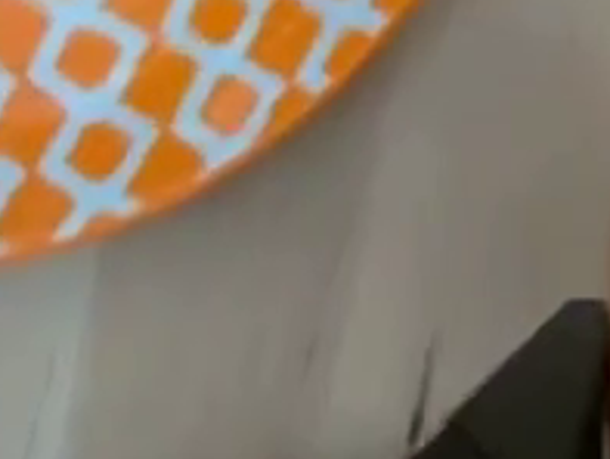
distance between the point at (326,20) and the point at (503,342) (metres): 0.063
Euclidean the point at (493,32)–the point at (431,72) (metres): 0.013
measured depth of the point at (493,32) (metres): 0.168
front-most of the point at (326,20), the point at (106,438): point at (326,20)
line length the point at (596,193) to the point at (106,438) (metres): 0.098
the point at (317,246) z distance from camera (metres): 0.180
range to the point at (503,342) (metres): 0.175
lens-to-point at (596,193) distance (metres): 0.167
